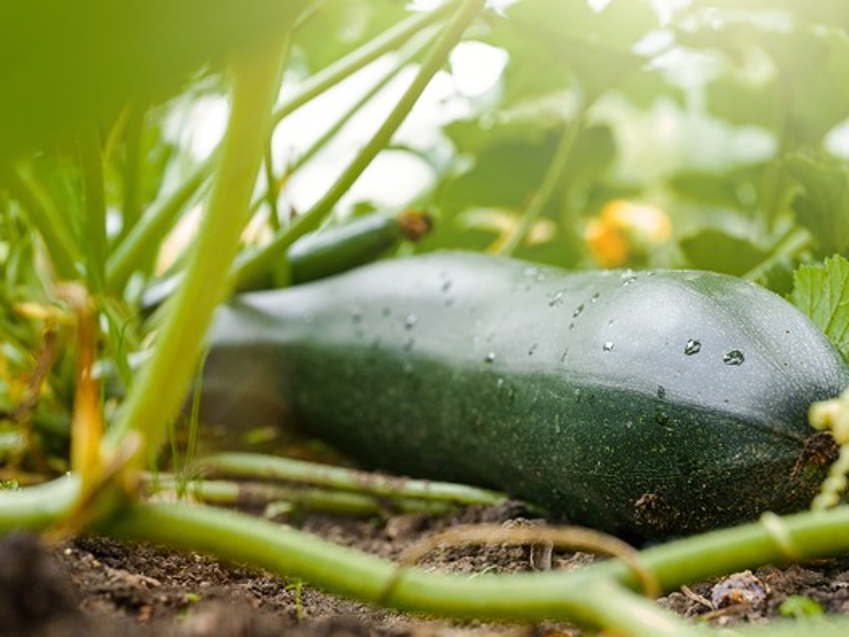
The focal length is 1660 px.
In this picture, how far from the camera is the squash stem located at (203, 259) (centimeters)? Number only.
49.8
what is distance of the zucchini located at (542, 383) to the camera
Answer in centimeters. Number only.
68.4
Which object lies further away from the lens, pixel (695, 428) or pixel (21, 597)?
pixel (695, 428)
